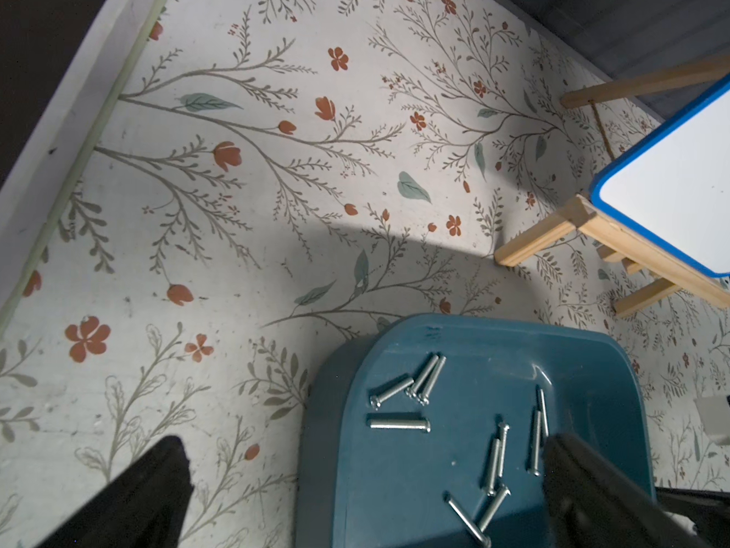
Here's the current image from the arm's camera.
In the gripper frame, what's the up/down move from the current aim to the thin screw at (x=503, y=489) (millimeters)? A rough figure will do. Tell me briefly. Roughly 163 mm down.
The thin screw at (x=503, y=489), left of the hand or right of it? Tell me briefly. For the thin screw at (x=503, y=489), it's right.
Quick one: is the longer screw at (x=434, y=359) leftward of the tool tip? Reply YES or NO. NO
Given the gripper's current pointing direction, how far ahead of the fingertips is the longer screw at (x=434, y=359) (millimeters)? A rough figure will do. Tell me briefly. 119 mm along the approach axis.
